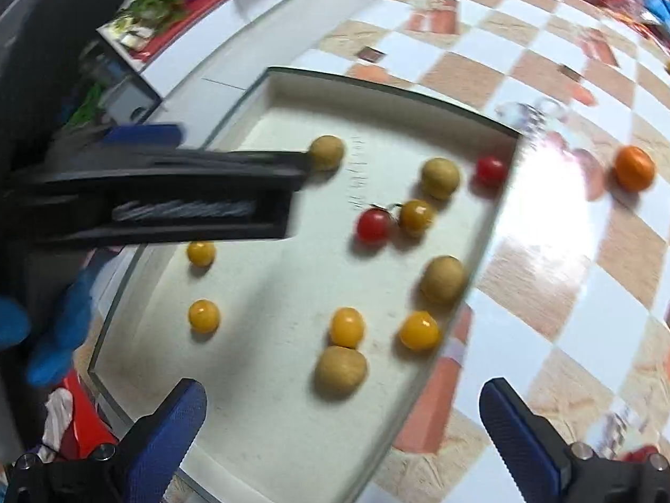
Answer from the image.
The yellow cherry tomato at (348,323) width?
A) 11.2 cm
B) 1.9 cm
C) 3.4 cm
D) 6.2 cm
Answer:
B
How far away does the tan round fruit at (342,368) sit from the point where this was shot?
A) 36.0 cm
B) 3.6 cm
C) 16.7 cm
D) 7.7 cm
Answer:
C
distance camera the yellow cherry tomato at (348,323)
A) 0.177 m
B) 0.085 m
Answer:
A
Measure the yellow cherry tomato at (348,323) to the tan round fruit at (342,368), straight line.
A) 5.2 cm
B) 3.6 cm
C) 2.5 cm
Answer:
C
